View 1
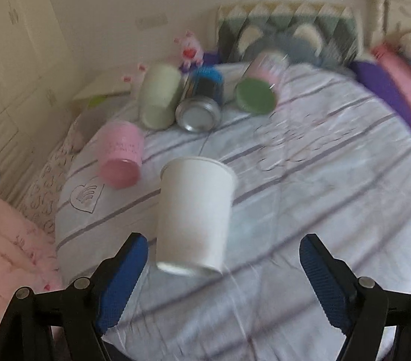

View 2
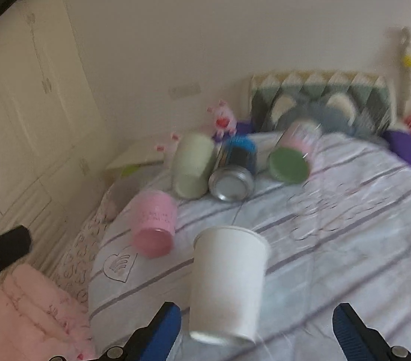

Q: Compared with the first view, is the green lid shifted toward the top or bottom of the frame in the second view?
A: bottom
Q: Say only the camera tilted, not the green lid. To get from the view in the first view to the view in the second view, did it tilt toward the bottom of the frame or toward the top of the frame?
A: toward the top of the frame
